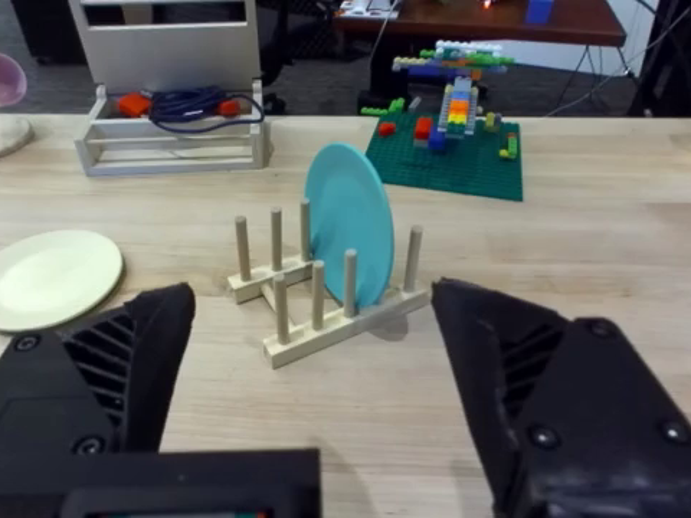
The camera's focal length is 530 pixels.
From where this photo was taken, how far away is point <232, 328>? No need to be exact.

0.38 metres

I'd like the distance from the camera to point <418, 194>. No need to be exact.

0.51 metres

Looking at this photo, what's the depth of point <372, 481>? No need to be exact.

0.29 metres

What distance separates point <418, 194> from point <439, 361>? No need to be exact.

0.20 metres

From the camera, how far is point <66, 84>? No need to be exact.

2.88 metres

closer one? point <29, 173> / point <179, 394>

Point <179, 394>

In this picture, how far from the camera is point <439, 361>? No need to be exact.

0.36 metres

